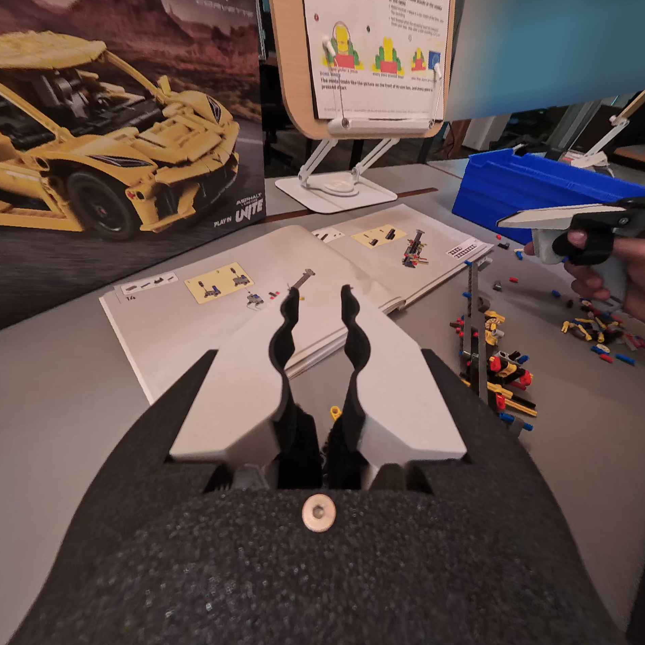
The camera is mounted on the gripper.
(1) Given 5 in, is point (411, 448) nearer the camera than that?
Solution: Yes
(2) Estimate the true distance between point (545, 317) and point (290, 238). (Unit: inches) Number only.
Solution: 13.6
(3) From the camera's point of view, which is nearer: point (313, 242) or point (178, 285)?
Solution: point (178, 285)
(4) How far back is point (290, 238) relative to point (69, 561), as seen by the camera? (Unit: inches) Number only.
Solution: 12.7
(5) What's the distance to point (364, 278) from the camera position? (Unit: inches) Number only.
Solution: 13.3
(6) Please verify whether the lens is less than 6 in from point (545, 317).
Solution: No
